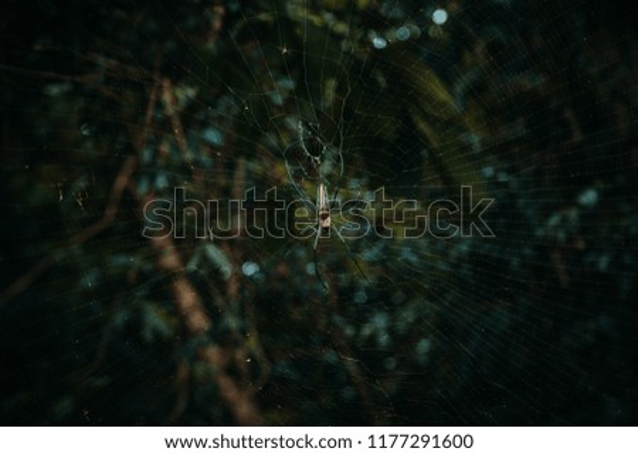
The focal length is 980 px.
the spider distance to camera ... 73.4 centimetres
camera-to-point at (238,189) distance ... 73.2 centimetres
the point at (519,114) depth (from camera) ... 74.8 centimetres
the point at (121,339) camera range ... 71.8 centimetres
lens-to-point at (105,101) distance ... 68.9 centimetres
